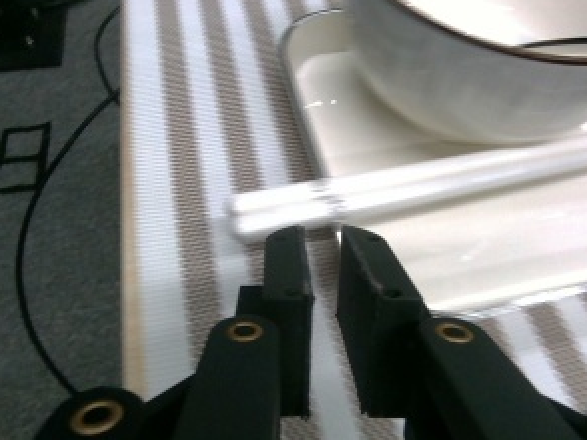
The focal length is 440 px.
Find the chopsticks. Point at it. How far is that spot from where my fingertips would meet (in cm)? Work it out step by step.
Where the fingertips would meet: at (320, 263), depth ≈ 11.4 cm
Chopsticks: at (460, 179), depth ≈ 14.8 cm
Ahead = object depth − fingertip depth = 14.8 − 11.4 = 3.4 cm
Right of the fingertips ≈ 5.1 cm
Down from the fingertips ≈ -2.6 cm
Straight-line distance = √(ahead² + right² + down²) = √(3.4² + 5.1² + (-2.6)²) = 6.7 cm
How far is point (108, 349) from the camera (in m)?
0.802
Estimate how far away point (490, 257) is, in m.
0.158
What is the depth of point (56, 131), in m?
1.059
